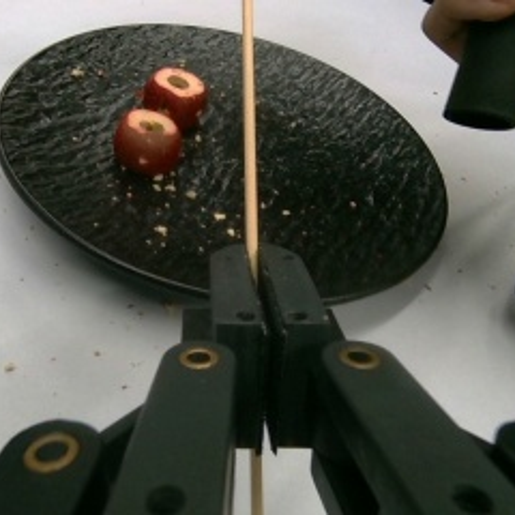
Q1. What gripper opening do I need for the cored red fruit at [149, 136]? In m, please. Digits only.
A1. 0.028

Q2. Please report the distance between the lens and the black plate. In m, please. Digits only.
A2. 0.219

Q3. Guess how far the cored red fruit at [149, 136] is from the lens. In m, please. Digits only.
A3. 0.192

